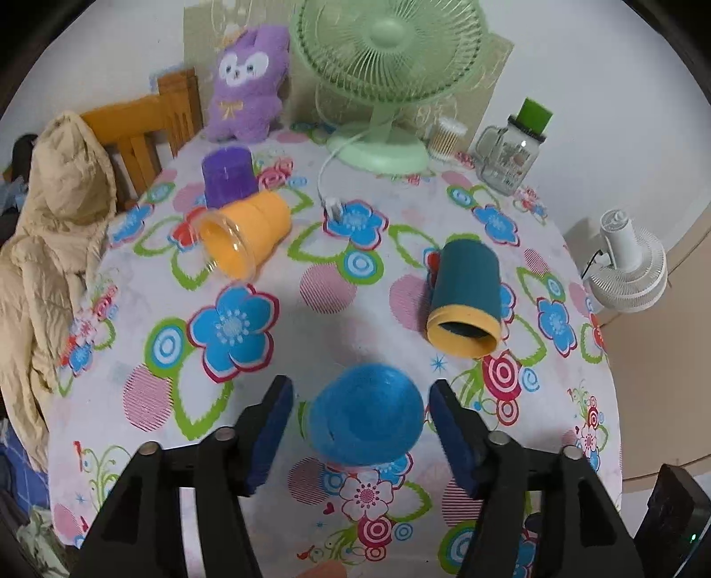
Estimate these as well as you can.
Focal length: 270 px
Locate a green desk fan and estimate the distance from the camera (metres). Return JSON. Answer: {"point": [387, 85], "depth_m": 0.232}
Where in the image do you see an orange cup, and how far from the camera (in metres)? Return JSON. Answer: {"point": [245, 236], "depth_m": 0.200}
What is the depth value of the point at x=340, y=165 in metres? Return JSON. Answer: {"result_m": 0.370}
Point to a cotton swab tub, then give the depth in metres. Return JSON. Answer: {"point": [445, 138], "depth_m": 0.398}
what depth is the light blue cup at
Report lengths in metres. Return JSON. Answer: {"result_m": 0.130}
